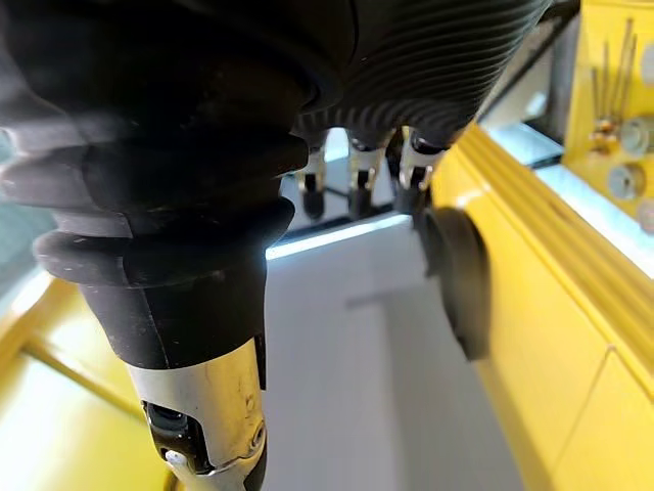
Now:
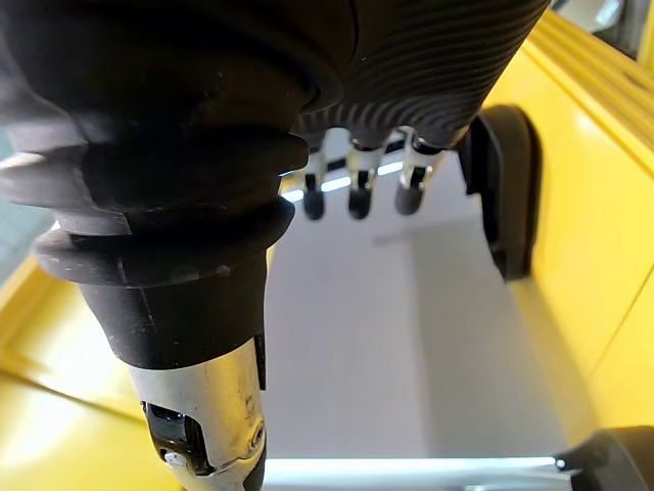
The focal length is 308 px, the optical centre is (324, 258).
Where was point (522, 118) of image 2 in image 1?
[468, 222]
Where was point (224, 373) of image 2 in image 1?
on the gripper
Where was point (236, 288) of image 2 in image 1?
on the gripper
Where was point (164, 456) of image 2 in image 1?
on the gripper
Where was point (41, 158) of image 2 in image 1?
on the gripper
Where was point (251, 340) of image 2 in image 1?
on the gripper
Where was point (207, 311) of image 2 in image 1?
on the gripper
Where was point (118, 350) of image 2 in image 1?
on the gripper
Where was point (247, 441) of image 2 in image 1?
on the gripper
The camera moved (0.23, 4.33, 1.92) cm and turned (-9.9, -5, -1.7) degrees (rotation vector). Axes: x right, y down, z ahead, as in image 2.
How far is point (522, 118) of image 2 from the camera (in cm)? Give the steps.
In image 1: (468, 222)
Lens distortion: small
With the camera's turn undone = (468, 222) rotated by (9.9, 5, 1.7) degrees = (510, 168)
Parallax in y = 168 − 118 = 50 px
Pixels from centre = 168 − 258 = -90 px
Depth = (focal length × move down − pixels from centre × move ahead) ÷ parallax = (308 × 4.33 − (-90) × 1.92) ÷ 50 = (1333.64 − (-172.8)) ÷ 50 = 1506.44 ÷ 50 = 30.1 cm
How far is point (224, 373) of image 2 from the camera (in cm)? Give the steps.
In image 1: it moves with the camera, so can't triangulate
Estimated depth ≈ 6.8 cm
